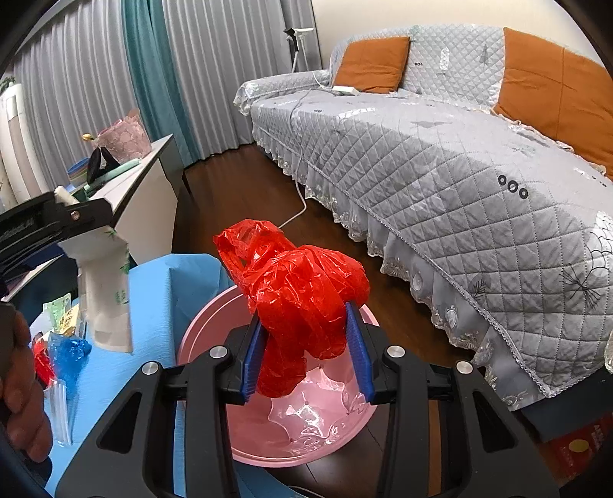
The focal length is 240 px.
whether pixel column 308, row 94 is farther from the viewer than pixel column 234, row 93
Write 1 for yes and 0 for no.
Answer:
0
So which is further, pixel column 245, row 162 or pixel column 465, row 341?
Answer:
Pixel column 245, row 162
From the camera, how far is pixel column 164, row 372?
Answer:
Approx. 6.4 centimeters
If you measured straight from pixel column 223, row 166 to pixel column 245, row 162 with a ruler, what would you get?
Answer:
Approx. 19.2 centimeters
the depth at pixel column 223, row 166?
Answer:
Approx. 163.7 centimeters
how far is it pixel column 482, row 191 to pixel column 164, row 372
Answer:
Approx. 36.7 centimeters
